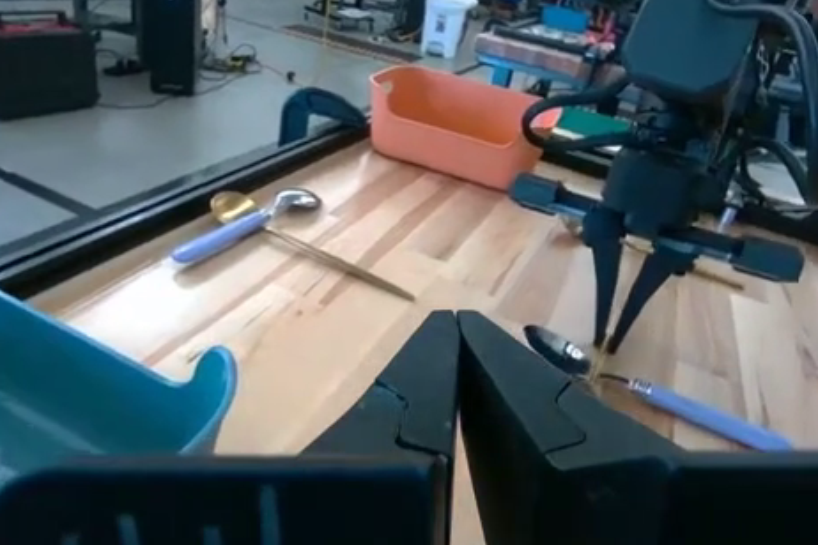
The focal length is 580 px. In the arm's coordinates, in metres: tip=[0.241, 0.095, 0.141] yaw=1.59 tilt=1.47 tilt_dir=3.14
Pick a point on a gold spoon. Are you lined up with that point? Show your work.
Gold spoon: pixel (231, 206)
Where the gripper would land if lowered vertically: below the picture
Offset right in the picture ~ -0.125 m
Offset up in the picture ~ 0.324 m
Picture right, in the arm's axes = (cos(yaw), sin(yaw)) = (cos(1.59), sin(1.59)) = (-0.019, 1.000)
Picture up, in the arm's axes = (-sin(yaw), cos(yaw)) = (-1.000, -0.019)
Move = offset right * picture right + offset up * picture up = -0.125 * (-0.019, 1.000) + 0.324 * (-1.000, -0.019) = (-0.322, -0.131) m
Goal = tip + move = (0.241, 0.095) + (-0.322, -0.131) = (-0.081, -0.036) m
Distance to move = sqrt((-0.322)**2 + (-0.131)**2) = 0.348 m
Lined up (within 0.02 m)? 0.348 >= 0.02, so no
